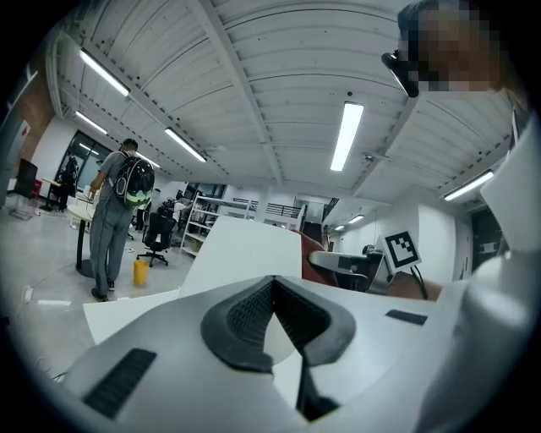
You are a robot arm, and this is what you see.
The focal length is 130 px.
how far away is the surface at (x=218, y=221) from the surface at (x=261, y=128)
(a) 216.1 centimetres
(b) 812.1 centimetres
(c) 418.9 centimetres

a

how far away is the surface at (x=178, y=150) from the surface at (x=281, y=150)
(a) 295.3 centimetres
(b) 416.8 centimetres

a

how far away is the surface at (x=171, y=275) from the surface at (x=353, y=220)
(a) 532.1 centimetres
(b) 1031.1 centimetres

a

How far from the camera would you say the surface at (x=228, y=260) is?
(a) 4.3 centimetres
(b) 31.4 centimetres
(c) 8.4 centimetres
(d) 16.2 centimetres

d

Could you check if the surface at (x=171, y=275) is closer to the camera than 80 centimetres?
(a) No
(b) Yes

a

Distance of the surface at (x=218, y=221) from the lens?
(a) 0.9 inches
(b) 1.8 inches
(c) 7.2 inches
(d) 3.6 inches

c

